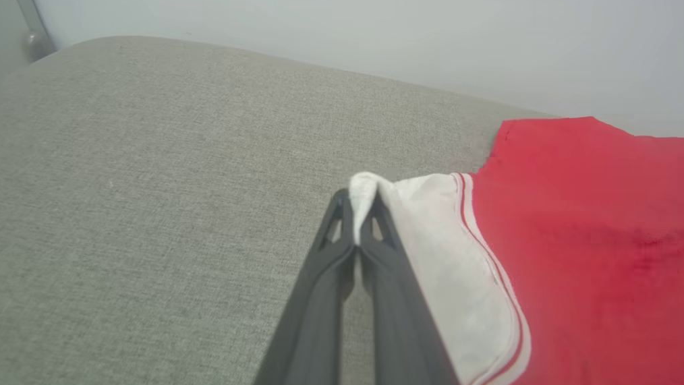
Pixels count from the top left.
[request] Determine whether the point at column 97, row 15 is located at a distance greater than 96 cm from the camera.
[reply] Nope
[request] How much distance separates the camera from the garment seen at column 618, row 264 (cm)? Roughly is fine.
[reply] 22 cm
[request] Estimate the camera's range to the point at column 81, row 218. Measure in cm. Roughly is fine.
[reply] 21 cm
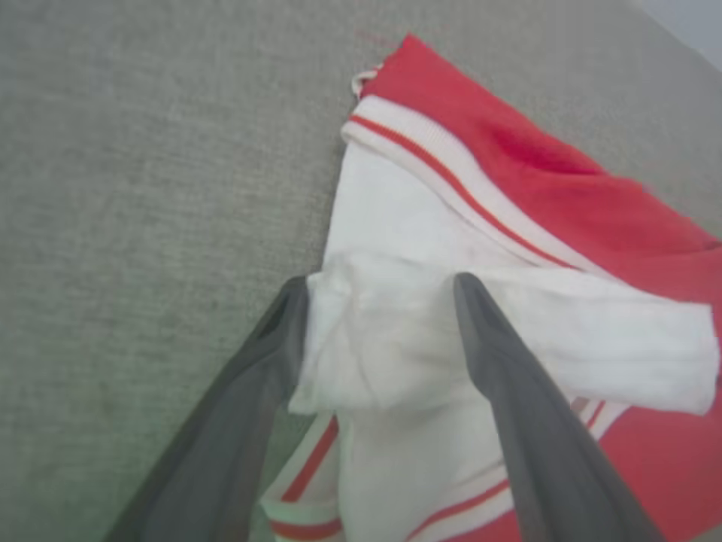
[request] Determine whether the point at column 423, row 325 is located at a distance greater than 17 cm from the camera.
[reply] Nope
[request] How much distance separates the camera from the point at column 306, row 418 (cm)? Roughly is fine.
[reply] 11 cm
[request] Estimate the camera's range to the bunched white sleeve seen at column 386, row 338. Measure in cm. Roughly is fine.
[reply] 11 cm
